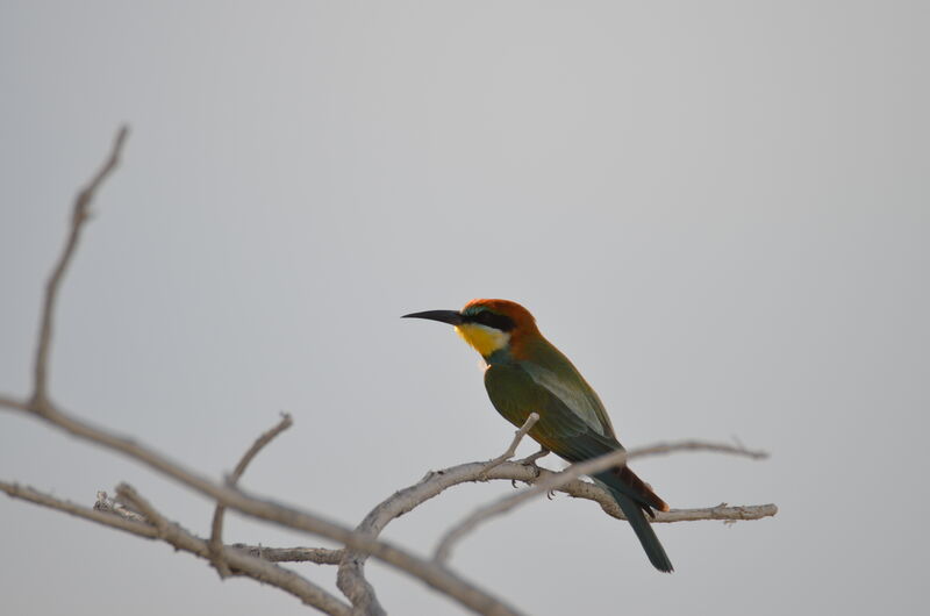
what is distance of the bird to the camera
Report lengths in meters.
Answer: Around 1.032m.
